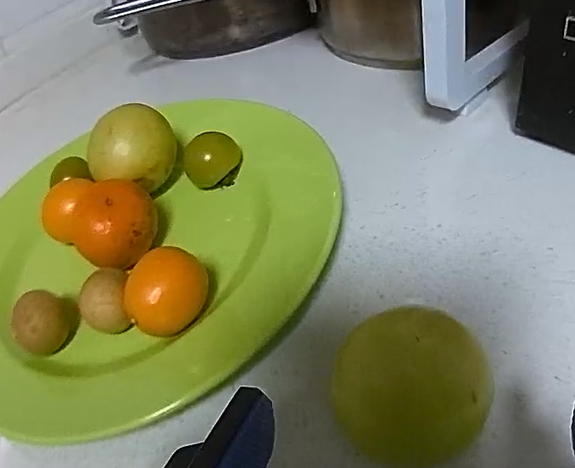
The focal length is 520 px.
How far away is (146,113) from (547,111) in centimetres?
20.8

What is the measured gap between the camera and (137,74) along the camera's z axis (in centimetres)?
43.6

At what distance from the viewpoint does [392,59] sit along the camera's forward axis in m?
0.339

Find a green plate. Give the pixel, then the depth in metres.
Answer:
(281, 245), 0.217 metres

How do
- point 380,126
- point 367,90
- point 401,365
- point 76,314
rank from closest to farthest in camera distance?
point 401,365 → point 76,314 → point 380,126 → point 367,90

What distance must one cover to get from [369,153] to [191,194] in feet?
0.321

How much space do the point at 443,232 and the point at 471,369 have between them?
10.2cm

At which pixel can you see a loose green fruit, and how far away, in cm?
(412, 387), 13.0 cm

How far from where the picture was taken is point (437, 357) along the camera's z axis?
132 mm

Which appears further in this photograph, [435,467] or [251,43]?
[251,43]

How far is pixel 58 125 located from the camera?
39.9 centimetres

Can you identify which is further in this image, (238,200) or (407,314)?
(238,200)

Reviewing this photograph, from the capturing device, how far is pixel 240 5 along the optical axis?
38.7 centimetres

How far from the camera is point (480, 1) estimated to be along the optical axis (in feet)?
0.922

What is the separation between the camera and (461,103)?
0.893ft

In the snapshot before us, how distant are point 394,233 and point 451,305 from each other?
0.156 feet

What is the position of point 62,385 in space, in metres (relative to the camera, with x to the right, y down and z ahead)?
(-0.093, 0.057, 0.191)

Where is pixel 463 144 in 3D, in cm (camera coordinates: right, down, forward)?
(9.3, -4.9, 26.7)

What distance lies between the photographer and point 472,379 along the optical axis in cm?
13.1
